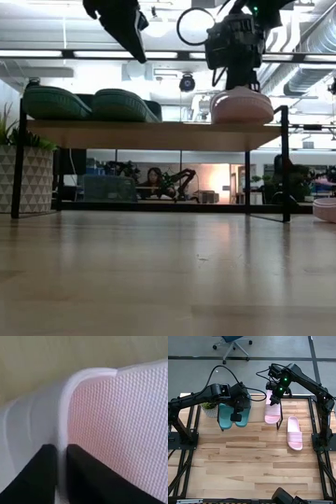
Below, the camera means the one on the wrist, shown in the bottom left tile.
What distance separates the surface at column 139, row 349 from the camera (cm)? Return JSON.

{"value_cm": 33}

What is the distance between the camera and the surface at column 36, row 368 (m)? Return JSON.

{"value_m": 0.37}

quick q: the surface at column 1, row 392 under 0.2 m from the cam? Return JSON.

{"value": false}

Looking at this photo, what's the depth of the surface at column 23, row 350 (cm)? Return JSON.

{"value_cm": 37}

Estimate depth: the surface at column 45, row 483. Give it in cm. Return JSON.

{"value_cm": 7}

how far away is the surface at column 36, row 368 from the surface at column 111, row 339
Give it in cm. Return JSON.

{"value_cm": 11}

